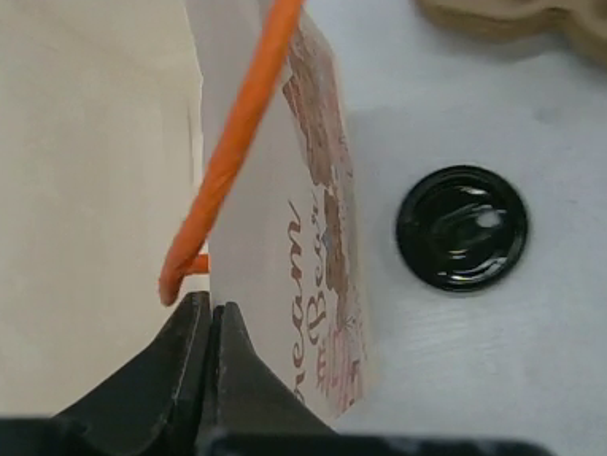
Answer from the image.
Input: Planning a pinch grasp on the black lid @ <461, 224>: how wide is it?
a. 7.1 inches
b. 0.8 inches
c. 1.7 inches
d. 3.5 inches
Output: d
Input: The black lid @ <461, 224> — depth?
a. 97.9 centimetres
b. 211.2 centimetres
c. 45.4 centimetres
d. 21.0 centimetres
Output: c
